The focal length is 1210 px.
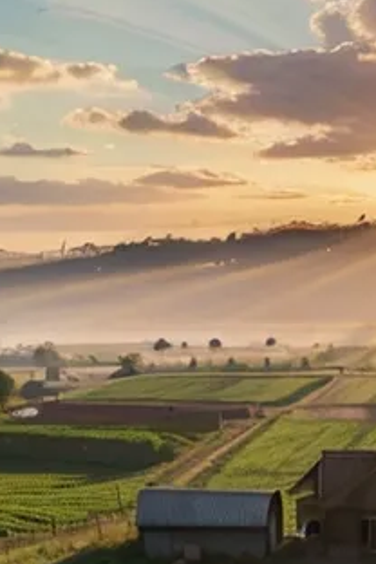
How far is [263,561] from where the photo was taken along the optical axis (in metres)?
38.4

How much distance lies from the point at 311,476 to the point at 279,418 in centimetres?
3854

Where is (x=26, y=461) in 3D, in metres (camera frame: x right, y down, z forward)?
(-9.02, 10.06, 66.88)

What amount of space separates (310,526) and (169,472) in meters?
19.2

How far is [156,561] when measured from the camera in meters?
38.7

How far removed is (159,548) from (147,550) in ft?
1.56

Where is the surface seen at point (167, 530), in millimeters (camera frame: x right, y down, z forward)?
(-674, 8102, 39140)

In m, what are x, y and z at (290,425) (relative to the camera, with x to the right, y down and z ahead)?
(6.40, 9.06, 76.17)

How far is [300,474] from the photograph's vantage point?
57.5 m

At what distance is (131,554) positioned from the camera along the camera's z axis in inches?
1557

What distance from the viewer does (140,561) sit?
38750mm

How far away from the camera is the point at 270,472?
5841cm

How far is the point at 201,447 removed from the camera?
67356 millimetres

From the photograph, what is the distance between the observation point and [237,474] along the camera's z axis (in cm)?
5808

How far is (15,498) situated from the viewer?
176ft
